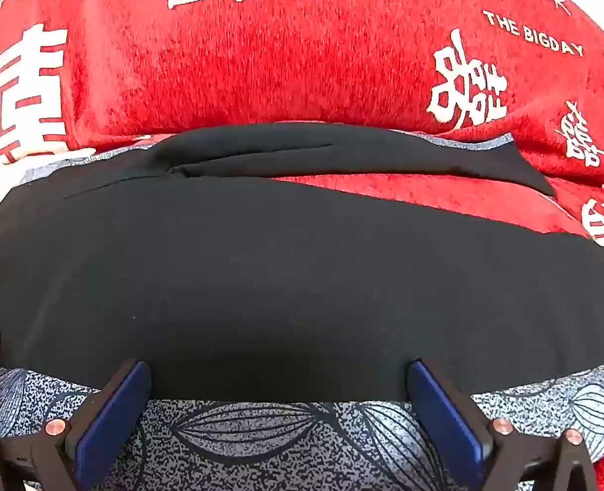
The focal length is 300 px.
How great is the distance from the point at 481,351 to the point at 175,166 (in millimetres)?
226

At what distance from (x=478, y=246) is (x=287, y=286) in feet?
0.385

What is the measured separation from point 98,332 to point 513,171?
1.556 feet

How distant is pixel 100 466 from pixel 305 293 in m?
0.101

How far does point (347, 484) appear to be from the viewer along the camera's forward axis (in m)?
0.074

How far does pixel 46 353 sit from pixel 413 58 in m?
0.522

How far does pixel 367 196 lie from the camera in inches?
7.11

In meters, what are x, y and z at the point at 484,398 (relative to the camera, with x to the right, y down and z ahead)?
(0.077, 0.060, 0.097)

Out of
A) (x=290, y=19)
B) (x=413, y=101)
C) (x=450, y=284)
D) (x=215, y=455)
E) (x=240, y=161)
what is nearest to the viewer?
(x=215, y=455)

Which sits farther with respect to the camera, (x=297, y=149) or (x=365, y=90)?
(x=365, y=90)

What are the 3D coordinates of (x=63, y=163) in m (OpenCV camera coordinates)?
(-0.307, -0.118, 0.299)

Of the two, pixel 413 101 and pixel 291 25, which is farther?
pixel 413 101

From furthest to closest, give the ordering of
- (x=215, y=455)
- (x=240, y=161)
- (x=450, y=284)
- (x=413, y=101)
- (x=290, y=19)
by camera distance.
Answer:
1. (x=413, y=101)
2. (x=290, y=19)
3. (x=240, y=161)
4. (x=450, y=284)
5. (x=215, y=455)

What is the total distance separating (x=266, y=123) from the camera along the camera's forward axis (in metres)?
0.243

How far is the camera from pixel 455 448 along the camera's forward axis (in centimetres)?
6.4

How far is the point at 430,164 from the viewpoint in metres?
0.275

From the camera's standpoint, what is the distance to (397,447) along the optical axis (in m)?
0.083

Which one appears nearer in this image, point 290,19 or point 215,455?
point 215,455

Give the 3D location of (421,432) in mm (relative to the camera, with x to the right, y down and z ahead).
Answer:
(44, 64, 87)

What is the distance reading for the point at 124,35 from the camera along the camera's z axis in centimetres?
33.9

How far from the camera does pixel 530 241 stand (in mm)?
171

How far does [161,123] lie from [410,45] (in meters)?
0.403

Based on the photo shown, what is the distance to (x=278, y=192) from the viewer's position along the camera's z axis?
0.577 ft
